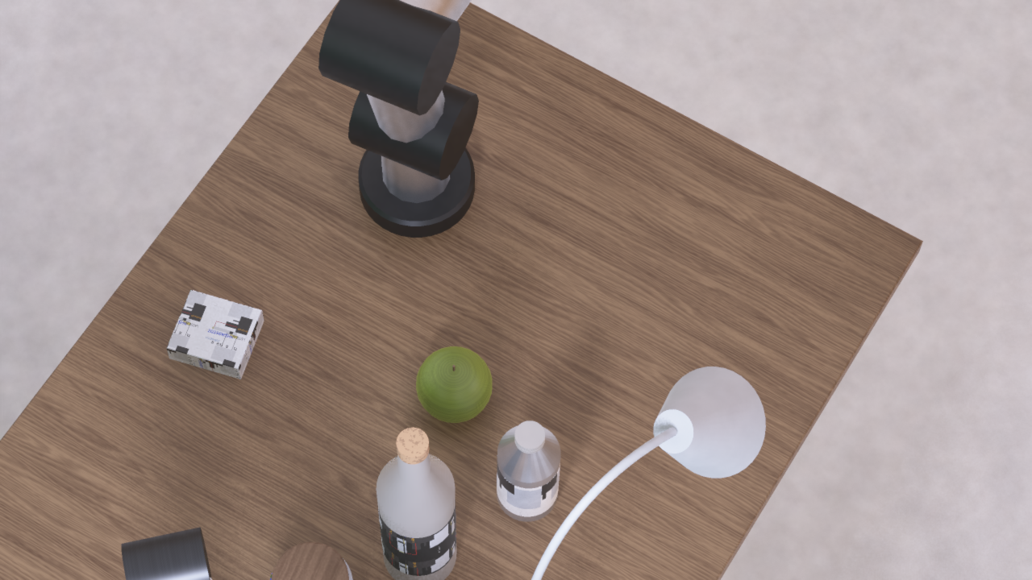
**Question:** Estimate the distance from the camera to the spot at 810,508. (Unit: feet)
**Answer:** ~11.2 feet

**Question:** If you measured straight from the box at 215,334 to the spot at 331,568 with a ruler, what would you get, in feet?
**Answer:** ~1.1 feet

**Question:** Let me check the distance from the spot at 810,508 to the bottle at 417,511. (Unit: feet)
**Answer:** ~4.1 feet

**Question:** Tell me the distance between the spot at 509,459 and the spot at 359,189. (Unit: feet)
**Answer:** ~1.3 feet

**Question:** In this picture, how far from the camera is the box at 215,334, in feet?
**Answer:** ~8.4 feet

